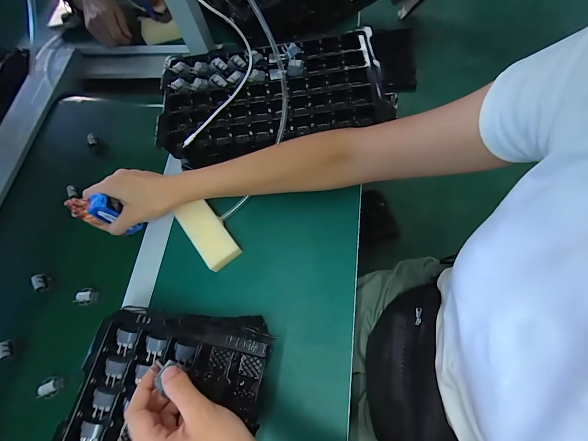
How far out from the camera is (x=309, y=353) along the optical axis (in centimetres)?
38.7

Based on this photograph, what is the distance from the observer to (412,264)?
0.57m

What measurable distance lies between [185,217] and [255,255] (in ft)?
0.39

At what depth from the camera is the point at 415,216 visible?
1073 millimetres

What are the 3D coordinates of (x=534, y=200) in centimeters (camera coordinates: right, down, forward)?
(17.9, -1.5, 22.2)

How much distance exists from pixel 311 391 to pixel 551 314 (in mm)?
268

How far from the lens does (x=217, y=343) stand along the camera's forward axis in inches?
12.88

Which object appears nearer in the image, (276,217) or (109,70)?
(276,217)

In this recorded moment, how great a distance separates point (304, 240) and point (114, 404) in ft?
0.97

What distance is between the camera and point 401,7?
1.38m

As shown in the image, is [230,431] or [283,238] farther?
[283,238]

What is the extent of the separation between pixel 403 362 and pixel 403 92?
1.28 metres

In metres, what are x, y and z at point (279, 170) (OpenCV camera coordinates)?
(-0.019, -0.065, 0.390)

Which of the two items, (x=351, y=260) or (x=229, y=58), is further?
(x=229, y=58)

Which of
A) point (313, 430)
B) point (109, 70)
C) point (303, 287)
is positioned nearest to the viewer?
point (313, 430)

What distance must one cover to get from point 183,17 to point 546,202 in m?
0.59

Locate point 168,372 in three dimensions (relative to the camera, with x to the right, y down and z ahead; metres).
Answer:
(-0.114, 0.138, 0.271)

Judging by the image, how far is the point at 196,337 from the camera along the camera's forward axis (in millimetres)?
335

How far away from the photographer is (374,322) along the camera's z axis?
0.49 m

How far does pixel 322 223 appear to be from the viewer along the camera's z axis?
44.7cm

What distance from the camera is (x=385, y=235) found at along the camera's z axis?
111.9 centimetres

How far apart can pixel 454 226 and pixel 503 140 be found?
3.039 ft

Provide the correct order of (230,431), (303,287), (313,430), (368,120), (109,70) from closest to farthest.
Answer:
(230,431) → (313,430) → (303,287) → (368,120) → (109,70)
